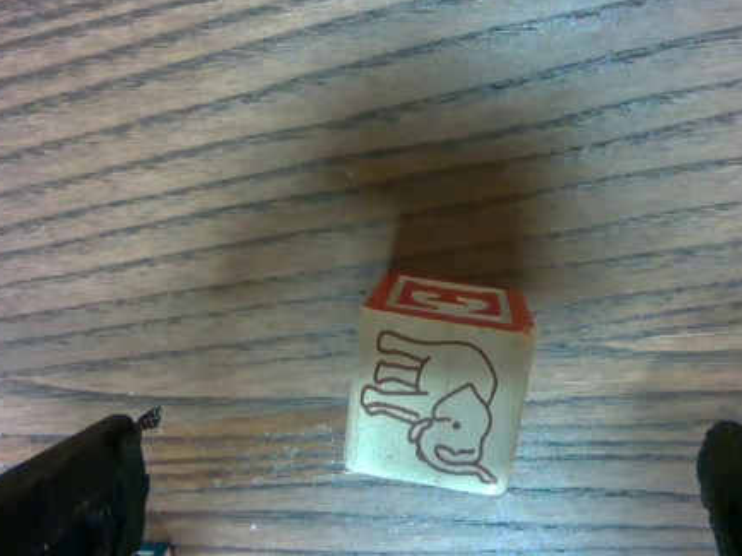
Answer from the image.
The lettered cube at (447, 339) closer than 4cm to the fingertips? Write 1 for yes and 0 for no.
1
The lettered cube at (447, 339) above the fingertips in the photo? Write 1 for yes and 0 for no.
1
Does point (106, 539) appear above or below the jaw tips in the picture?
below
